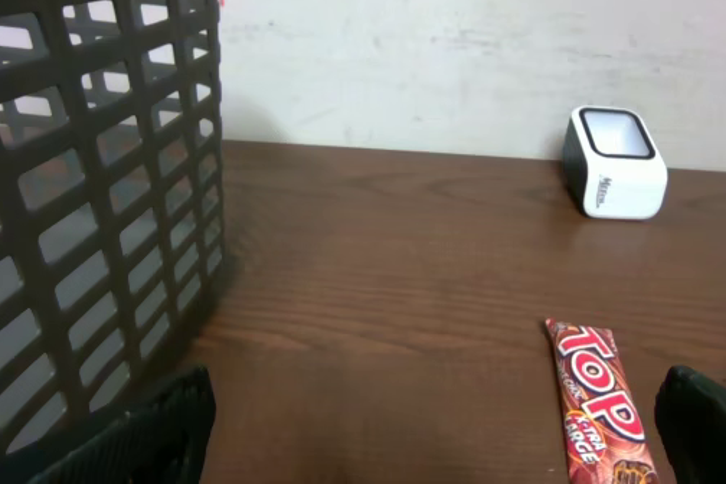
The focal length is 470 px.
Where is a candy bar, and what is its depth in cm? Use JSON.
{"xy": [610, 460], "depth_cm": 25.0}
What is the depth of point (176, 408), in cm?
8.5
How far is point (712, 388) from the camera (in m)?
0.082
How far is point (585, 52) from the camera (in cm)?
55.9
